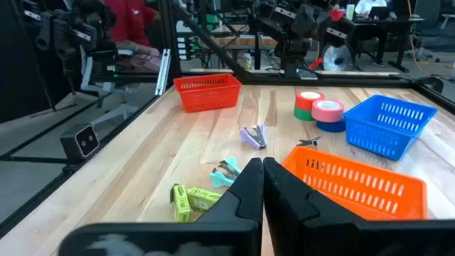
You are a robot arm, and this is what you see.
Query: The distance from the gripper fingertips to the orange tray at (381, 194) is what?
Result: Around 9.9 inches, I'd say.
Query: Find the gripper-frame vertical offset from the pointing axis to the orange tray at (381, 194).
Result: You'd move 4.8 inches down.
